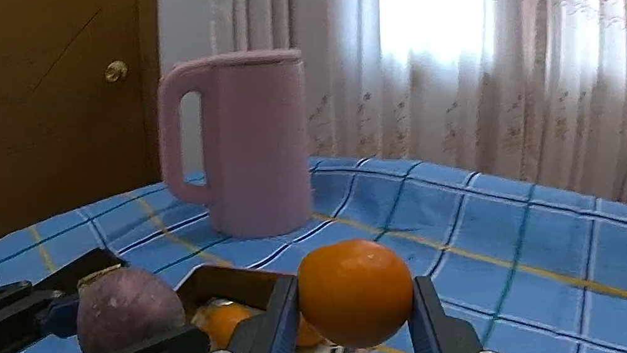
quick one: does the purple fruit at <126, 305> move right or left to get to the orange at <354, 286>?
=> right
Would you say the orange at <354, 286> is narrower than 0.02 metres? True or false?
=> false
